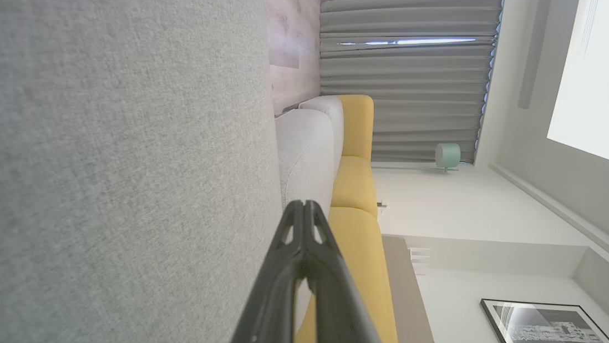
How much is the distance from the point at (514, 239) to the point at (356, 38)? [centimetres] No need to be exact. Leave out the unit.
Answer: 265
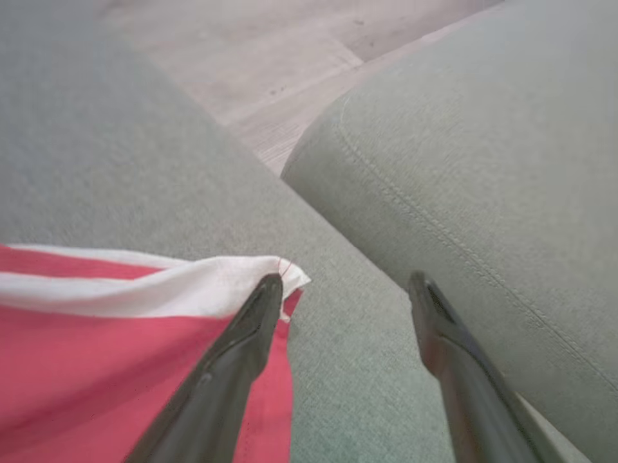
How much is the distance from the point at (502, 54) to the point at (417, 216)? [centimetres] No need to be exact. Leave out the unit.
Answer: 31
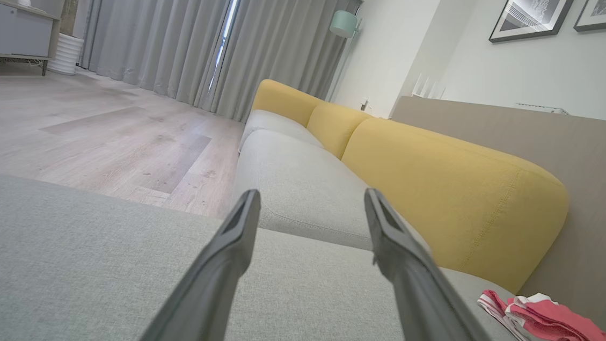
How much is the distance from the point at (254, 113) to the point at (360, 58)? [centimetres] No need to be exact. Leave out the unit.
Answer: 133
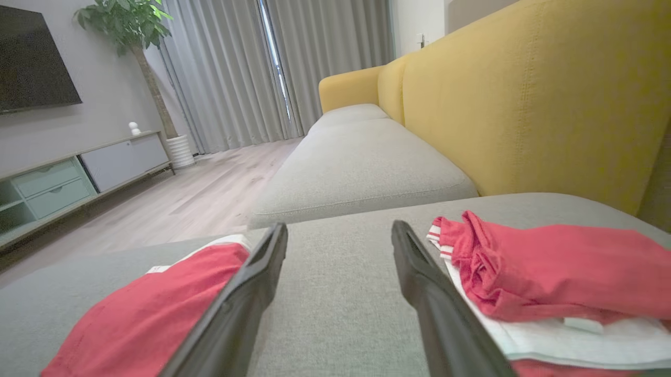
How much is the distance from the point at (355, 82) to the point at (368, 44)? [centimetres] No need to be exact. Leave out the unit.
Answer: 98
